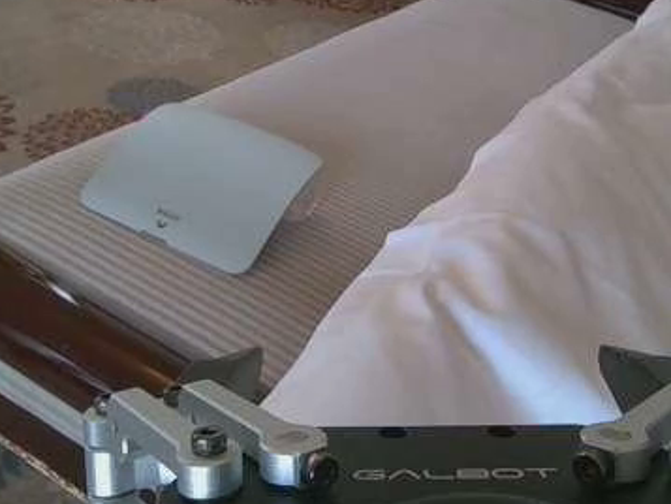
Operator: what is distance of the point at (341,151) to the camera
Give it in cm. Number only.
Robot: 86.6
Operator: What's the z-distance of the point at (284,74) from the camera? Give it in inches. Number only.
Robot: 40.6
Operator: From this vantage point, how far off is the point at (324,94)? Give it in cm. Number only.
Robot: 98.9
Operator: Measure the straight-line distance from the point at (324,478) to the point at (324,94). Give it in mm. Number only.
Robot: 898
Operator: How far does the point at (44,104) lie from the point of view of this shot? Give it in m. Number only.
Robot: 1.750
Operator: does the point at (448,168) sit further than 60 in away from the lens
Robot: No.
